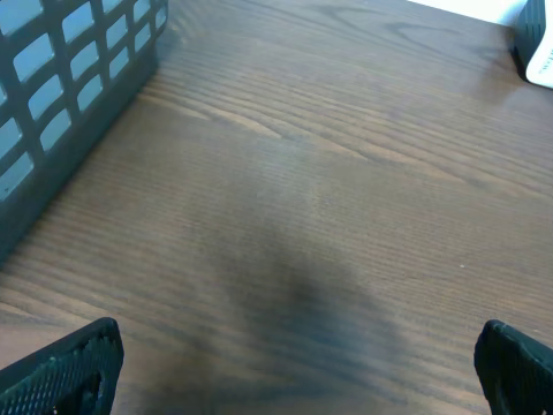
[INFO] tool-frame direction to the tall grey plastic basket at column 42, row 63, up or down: up
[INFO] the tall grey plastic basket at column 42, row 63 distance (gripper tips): 17.2 cm
